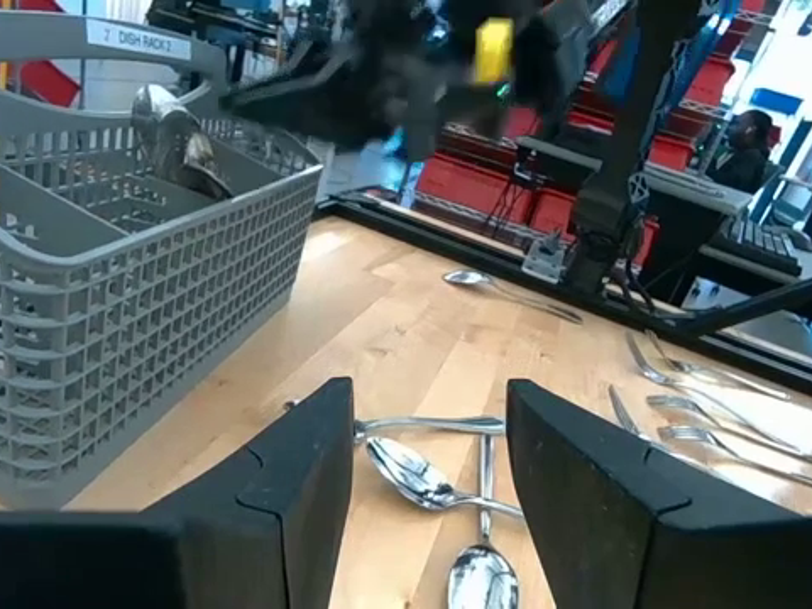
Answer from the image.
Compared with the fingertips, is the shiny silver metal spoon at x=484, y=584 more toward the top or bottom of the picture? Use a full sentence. The shiny silver metal spoon at x=484, y=584 is closer to the bottom edge than the fingertips.
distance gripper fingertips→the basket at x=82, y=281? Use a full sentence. The gap from the gripper tips to the basket at x=82, y=281 is around 182 mm.
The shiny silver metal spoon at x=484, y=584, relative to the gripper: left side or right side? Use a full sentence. To reach the shiny silver metal spoon at x=484, y=584, the hand has to go right.
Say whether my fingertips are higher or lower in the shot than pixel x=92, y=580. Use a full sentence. In the shot, the fingertips appear higher than pixel x=92, y=580.
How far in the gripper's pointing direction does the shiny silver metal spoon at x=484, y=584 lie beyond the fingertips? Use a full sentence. Counting only the direction the gripper points, the shiny silver metal spoon at x=484, y=584 is ahead of the jaw tips by 116 mm.
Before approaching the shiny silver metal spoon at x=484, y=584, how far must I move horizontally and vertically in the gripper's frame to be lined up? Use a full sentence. To center the shiny silver metal spoon at x=484, y=584 on the tool axis, the gripper moves 40 mm right and 170 mm down.
